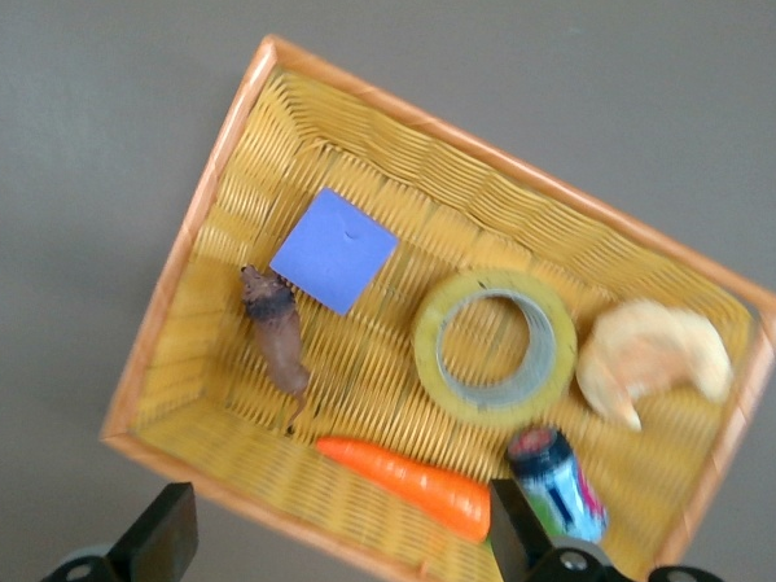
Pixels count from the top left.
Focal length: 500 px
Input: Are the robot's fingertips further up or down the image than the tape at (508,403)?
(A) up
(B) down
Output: (B)
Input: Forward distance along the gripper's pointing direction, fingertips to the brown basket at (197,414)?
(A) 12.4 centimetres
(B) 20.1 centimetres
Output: (B)
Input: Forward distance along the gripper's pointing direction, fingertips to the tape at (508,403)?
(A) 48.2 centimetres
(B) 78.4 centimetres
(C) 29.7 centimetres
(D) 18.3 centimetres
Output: (D)
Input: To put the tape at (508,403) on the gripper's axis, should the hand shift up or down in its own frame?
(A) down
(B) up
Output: (A)
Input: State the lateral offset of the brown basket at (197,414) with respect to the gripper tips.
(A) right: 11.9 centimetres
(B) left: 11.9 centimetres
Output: (B)
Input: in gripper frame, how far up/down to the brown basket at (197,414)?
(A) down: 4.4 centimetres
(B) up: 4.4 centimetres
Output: (A)
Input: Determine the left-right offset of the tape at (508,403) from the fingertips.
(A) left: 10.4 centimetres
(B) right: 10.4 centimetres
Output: (B)
